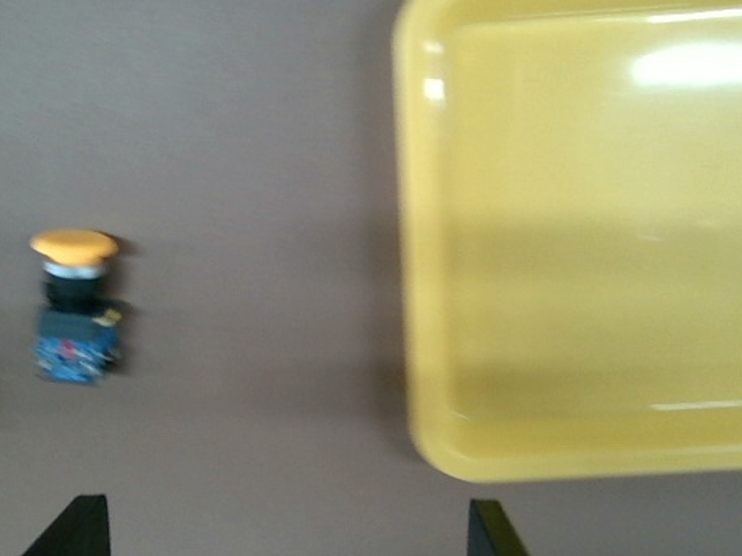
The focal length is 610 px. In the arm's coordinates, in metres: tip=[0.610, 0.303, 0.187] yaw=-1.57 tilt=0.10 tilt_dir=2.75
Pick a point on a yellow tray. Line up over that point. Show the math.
Yellow tray: at (614, 210)
Spot straight below the gripper: (326, 326)
Offset right in the picture ≈ 0.155 m
Offset up in the picture ≈ 0.065 m
Picture right, in the arm's axes = (cos(yaw), sin(yaw)) = (cos(-1.57), sin(-1.57)) = (0.001, -1.000)
Picture up, in the arm's axes = (-sin(yaw), cos(yaw)) = (1.000, 0.001)
Move = offset right * picture right + offset up * picture up = 0.155 * (0.001, -1.000) + 0.065 * (1.000, 0.001) = (0.065, -0.155) m
Target = tip + move = (0.610, 0.303) + (0.065, -0.155) = (0.675, 0.148) m
Distance to move = sqrt(0.065^2 + (-0.155)^2) = 0.168 m
Already lined up (within 0.02 m)? 0.168 >= 0.02, so no
